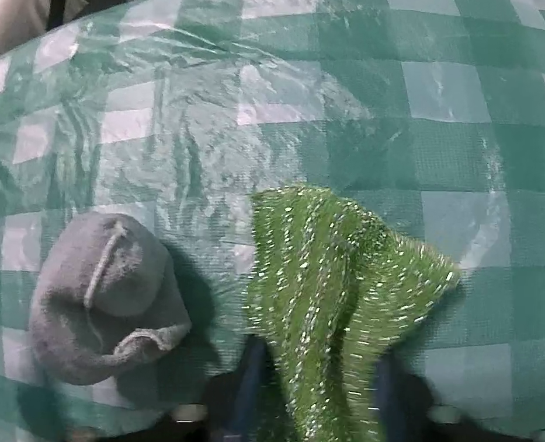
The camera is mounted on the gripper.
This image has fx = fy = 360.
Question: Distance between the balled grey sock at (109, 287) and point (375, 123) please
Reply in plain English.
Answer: The distance from the balled grey sock at (109, 287) to point (375, 123) is 111 millimetres.

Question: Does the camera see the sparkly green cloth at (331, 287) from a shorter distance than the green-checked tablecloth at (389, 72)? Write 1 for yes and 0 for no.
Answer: 1

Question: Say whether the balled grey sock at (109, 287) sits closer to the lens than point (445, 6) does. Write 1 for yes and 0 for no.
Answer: 1

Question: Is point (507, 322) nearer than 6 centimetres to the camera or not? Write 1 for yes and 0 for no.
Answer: 0

